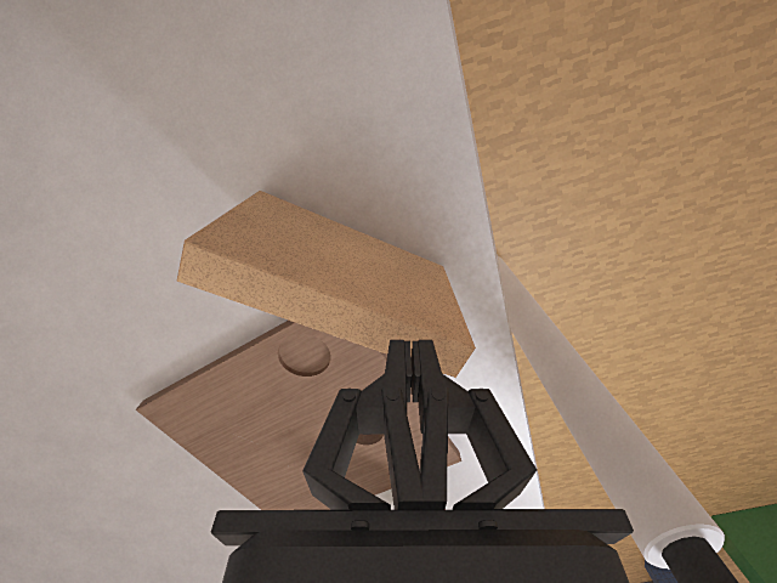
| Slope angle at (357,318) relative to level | 0 degrees |
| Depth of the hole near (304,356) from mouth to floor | 0.5 cm |
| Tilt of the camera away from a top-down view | 27 degrees |
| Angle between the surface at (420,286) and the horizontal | 90 degrees |
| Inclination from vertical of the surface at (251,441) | 90 degrees |
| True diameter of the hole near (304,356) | 4.3 cm |
